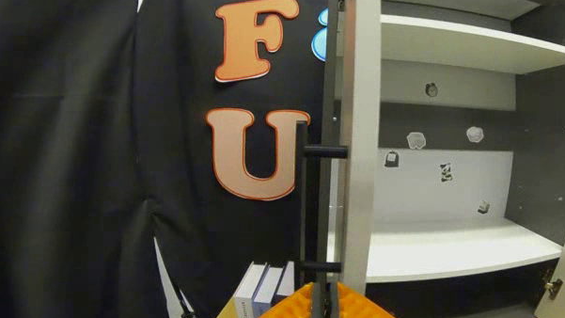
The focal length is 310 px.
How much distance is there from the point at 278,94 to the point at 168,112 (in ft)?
0.878

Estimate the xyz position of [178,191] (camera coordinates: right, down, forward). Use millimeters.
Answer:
(-251, 90, 688)

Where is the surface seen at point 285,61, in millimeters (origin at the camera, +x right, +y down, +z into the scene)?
(2, -233, 606)

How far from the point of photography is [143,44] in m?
0.651

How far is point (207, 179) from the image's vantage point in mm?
682

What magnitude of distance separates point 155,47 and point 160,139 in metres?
0.255

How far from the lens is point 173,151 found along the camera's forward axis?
678mm

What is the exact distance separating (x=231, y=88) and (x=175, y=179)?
27.3cm

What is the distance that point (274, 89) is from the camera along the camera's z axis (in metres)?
0.618

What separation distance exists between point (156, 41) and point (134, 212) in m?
0.485

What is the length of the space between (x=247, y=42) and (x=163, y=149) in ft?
1.113

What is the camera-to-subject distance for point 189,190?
0.690 m

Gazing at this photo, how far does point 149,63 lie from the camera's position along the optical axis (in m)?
0.656

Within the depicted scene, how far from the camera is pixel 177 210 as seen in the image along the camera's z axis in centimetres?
69.1

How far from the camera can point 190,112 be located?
2.162 feet

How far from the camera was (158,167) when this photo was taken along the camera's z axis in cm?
68.9

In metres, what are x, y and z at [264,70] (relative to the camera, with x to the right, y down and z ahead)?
(-0.042, -0.212, 0.613)
